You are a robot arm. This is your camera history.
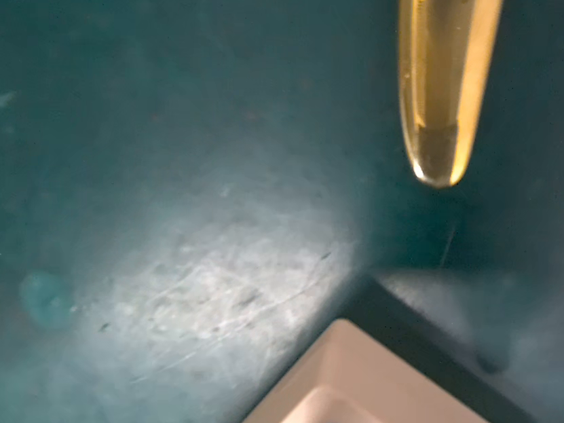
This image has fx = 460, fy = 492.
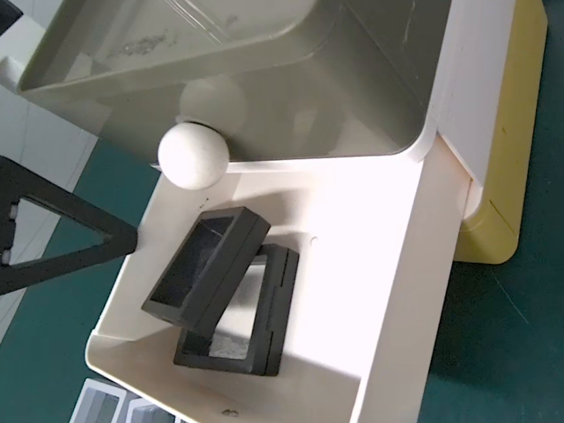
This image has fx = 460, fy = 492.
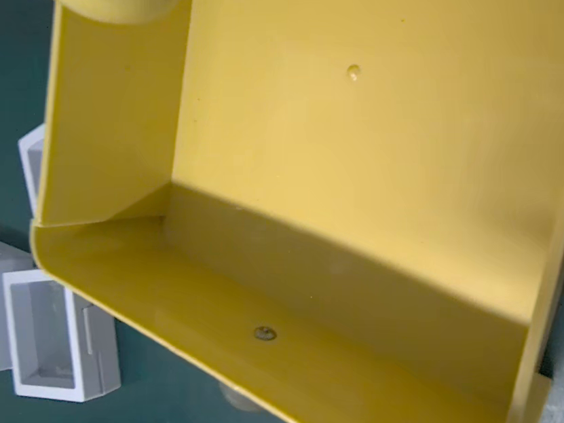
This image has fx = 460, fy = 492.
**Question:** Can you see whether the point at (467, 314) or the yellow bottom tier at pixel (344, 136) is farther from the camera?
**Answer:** The yellow bottom tier at pixel (344, 136)

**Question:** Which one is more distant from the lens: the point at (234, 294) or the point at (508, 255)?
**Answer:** The point at (234, 294)

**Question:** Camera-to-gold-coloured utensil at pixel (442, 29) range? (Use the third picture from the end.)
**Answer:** Roughly 7.4 centimeters

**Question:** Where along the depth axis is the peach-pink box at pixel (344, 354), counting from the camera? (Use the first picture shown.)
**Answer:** Roughly 9.4 centimeters

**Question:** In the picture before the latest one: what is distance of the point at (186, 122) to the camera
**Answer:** Roughly 22.5 centimeters

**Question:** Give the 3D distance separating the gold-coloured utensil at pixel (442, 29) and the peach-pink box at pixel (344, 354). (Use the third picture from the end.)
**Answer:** Roughly 6.2 centimeters

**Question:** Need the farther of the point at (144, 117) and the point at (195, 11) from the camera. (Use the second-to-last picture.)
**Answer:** The point at (144, 117)

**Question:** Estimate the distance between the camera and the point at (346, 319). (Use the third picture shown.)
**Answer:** Roughly 18.5 centimeters

